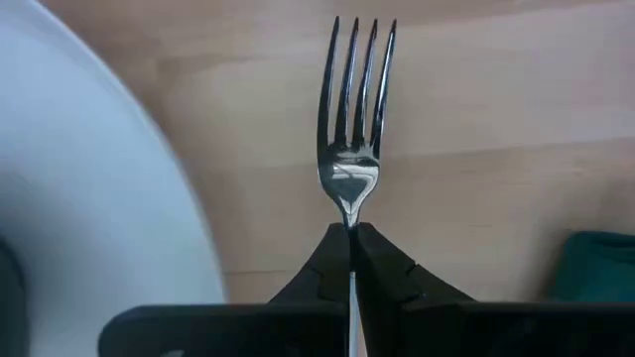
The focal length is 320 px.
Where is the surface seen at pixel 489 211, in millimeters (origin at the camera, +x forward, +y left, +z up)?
(122, -65, -12)

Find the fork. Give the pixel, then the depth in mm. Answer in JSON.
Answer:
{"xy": [349, 177], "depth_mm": 106}

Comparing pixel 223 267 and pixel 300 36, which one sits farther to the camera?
pixel 223 267

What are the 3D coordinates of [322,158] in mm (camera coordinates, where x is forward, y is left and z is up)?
(108, -2, 7)

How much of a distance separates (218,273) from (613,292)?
0.143 metres

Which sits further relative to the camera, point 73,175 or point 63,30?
point 73,175

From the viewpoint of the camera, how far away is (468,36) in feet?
0.355

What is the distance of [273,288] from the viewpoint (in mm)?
138

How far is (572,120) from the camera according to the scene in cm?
11.1

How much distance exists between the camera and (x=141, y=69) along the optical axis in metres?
0.121

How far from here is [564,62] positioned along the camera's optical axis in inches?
4.22

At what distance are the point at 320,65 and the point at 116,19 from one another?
0.078m

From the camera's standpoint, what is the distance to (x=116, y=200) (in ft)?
0.430

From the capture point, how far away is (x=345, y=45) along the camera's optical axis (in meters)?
0.113

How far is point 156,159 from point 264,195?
0.044 metres

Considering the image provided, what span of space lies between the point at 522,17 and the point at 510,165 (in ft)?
0.164

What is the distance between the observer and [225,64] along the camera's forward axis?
0.386 feet
